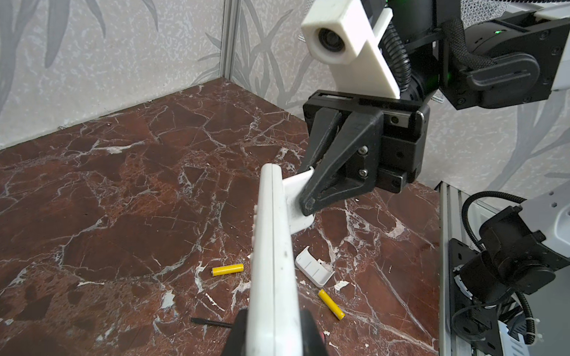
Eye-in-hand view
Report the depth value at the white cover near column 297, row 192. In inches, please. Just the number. 7.2
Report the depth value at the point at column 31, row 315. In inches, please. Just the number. 9.9
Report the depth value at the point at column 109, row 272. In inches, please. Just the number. 11.9
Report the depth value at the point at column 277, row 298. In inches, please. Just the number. 3.1
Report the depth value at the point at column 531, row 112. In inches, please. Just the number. 21.5
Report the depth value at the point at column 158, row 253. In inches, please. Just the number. 13.3
